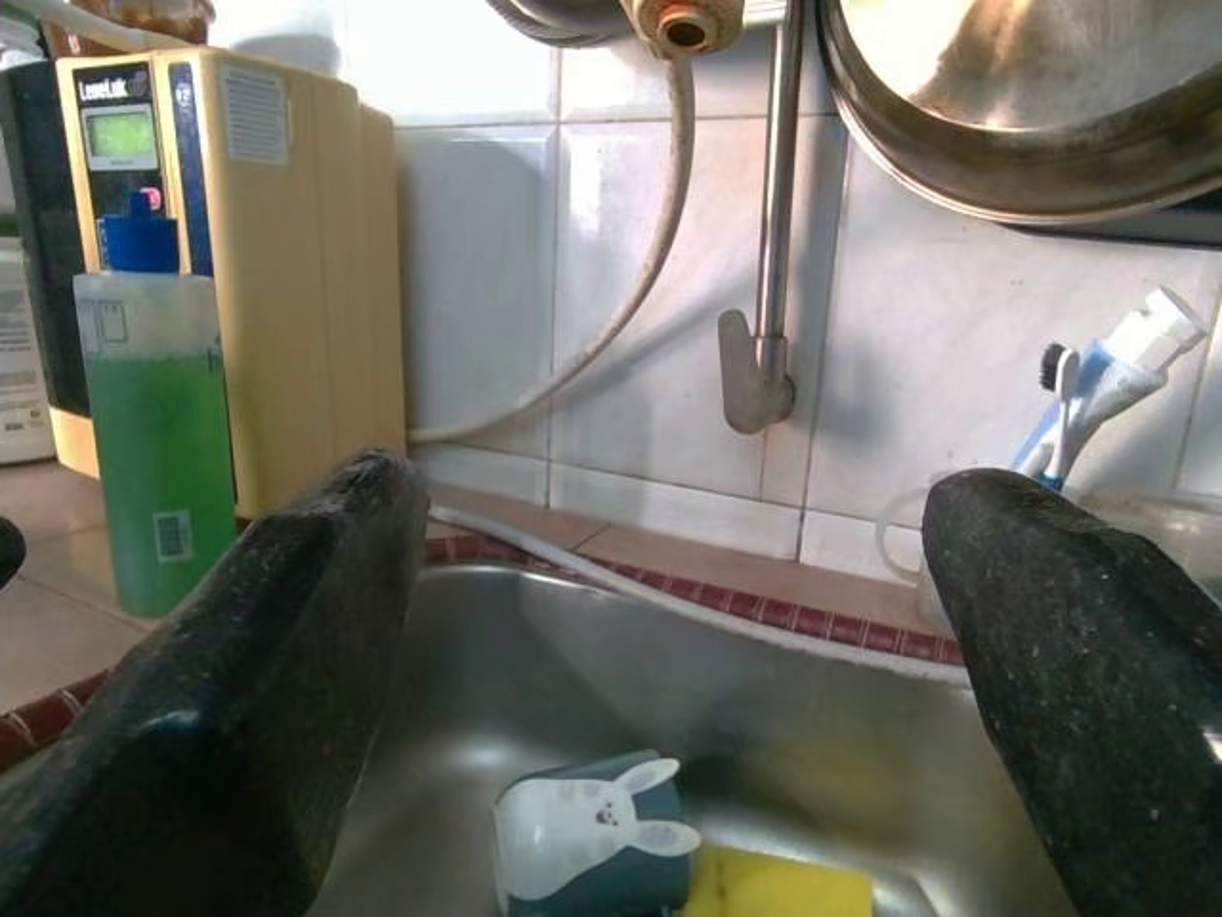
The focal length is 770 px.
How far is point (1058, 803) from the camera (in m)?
0.074
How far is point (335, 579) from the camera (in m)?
0.071
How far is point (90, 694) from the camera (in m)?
0.328
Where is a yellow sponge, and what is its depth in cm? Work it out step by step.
Location: (736, 883)
Endpoints: (694, 881), (869, 881)
Size in the image = 869 - 694 = 175 px
Real size: about 9.4 cm
Depth = focal length * real size / size in the image = 770 * 9.4 / 175 = 41.4 cm
